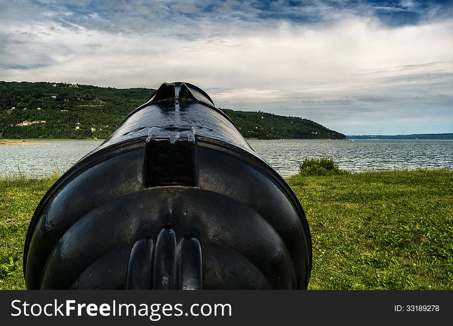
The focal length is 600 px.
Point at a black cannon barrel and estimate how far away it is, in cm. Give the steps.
Position in the image: (170, 210)
Edge pixels: (32, 218), (297, 202)
Size in the image = sqrt((297 - 32)^2 + (218 - 202)^2) = 265 px
Real size ≈ 46.0 cm
Depth = focal length * real size / size in the image = 600 * 46.0 / 265 = 104.2 cm
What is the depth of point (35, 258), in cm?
104.6
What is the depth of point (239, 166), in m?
1.047
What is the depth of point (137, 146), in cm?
104.6
